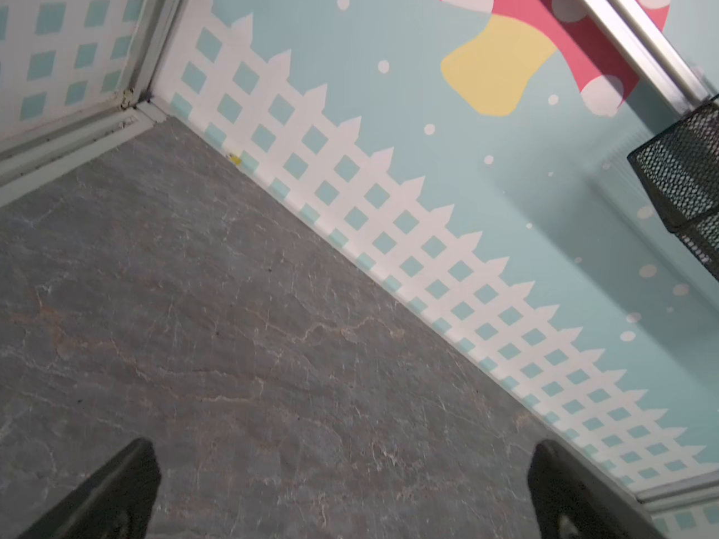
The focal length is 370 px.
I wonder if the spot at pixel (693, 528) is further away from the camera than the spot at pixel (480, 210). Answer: yep
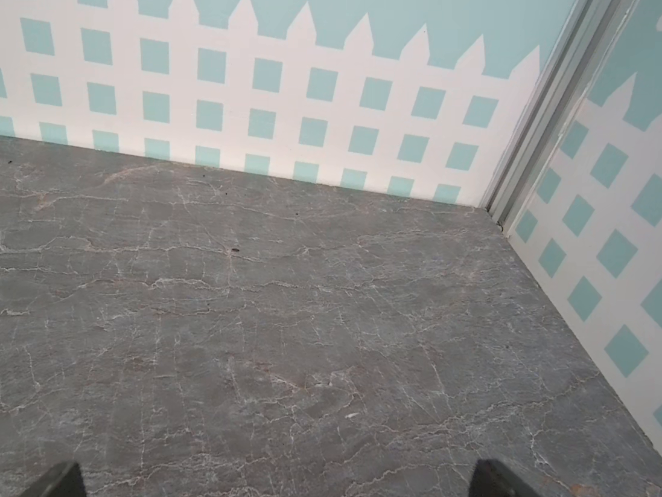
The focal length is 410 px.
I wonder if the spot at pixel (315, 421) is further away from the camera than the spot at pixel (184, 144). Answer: nope
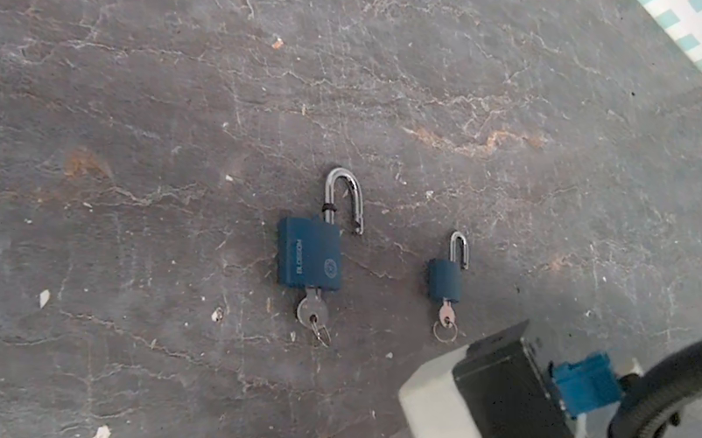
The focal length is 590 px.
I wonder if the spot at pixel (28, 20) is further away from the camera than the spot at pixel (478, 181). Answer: nope
